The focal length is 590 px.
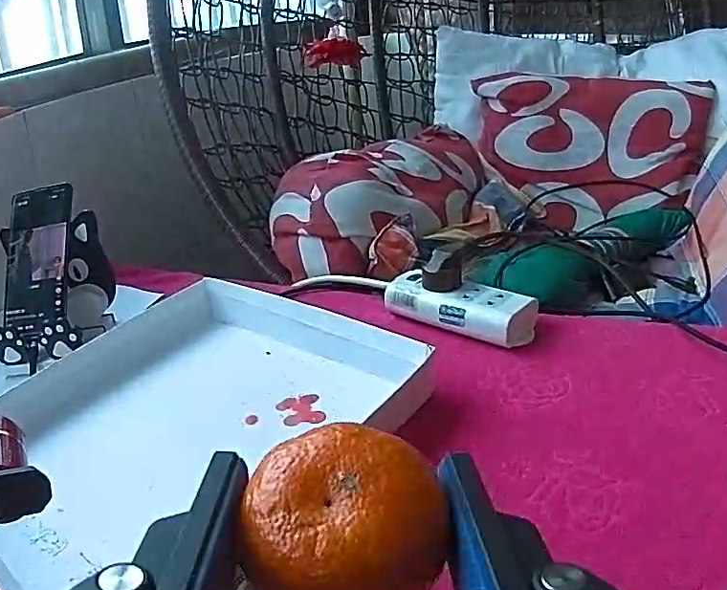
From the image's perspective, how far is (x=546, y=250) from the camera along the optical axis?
61.0 cm

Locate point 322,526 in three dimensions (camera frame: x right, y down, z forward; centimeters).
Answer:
(-0.7, 3.9, 9.3)

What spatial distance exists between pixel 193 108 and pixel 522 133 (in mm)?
475

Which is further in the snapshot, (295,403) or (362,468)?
(295,403)

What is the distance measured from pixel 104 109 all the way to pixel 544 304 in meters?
0.64

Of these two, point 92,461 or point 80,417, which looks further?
point 80,417

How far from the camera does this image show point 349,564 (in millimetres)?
89

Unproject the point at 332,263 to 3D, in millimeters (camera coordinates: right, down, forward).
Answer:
(-32, -32, 605)

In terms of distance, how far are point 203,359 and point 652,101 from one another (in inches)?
28.81

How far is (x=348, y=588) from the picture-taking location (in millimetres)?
88

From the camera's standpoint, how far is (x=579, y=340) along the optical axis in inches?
17.92

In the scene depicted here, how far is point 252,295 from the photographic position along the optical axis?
51.3 centimetres

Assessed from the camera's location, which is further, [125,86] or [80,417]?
[125,86]

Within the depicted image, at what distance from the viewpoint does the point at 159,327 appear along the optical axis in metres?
0.51

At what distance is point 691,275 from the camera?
53.1 cm

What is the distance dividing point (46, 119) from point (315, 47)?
0.37 metres

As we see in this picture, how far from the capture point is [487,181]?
85.7 cm
